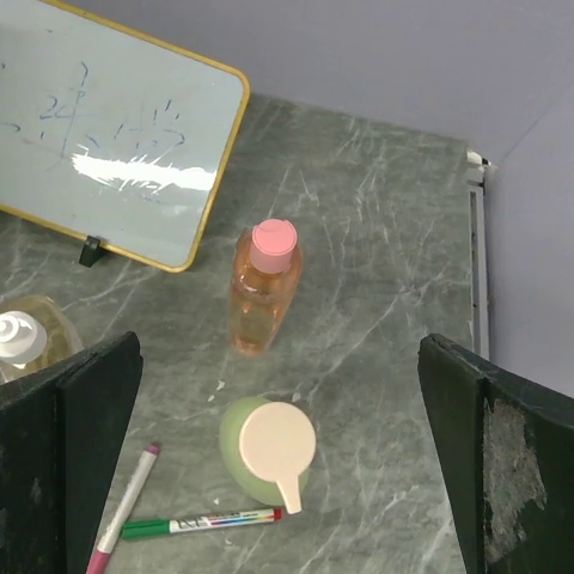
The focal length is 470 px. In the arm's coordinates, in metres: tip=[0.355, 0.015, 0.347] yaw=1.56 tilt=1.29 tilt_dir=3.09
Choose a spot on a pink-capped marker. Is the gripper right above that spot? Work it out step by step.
Pink-capped marker: at (135, 484)
Where the gripper would land: (253, 409)
Error right in the picture: about -0.093 m
Error up in the picture: about -0.045 m
Picture right, in the arm's axes = (cos(yaw), sin(yaw)) = (cos(1.56), sin(1.56)) = (0.011, 1.000)
Picture up, in the arm's axes = (-sin(yaw), cos(yaw)) = (-1.000, 0.011)
Move = error right * picture right + error up * picture up = -0.093 * (0.011, 1.000) + (-0.045) * (-1.000, 0.011) = (0.044, -0.093) m
Target = tip + move = (0.355, 0.015) + (0.044, -0.093) = (0.399, -0.078) m
Distance to move = sqrt(0.044^2 + (-0.093)^2) = 0.103 m
Lined up (within 0.02 m)? 0.103 >= 0.02, so no
